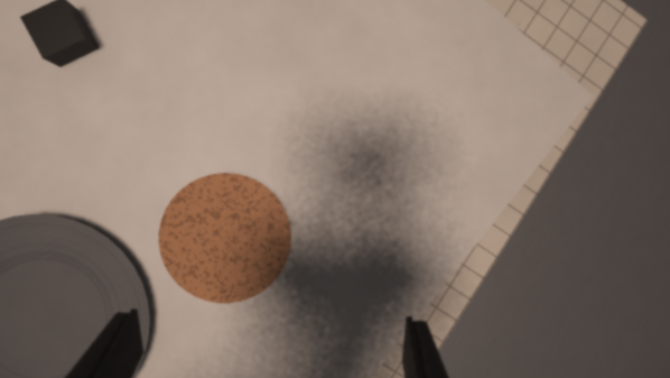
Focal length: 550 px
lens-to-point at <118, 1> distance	15.0 inches.
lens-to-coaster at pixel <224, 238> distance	15.4 inches.
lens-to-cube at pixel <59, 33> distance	13.8 inches.
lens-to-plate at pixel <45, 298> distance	14.9 inches.
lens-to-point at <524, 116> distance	16.4 inches.
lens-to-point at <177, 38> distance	15.2 inches.
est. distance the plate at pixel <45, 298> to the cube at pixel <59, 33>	7.1 inches.
